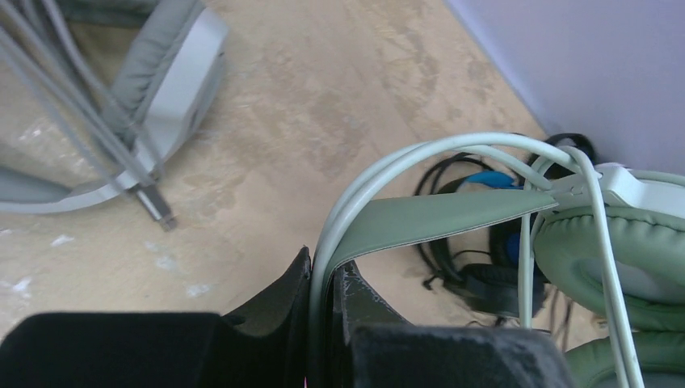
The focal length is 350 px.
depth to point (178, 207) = 29.9cm
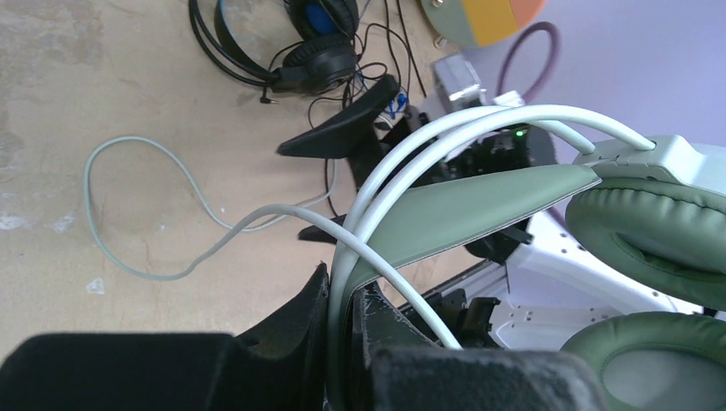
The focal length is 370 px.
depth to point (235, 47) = 44.0cm
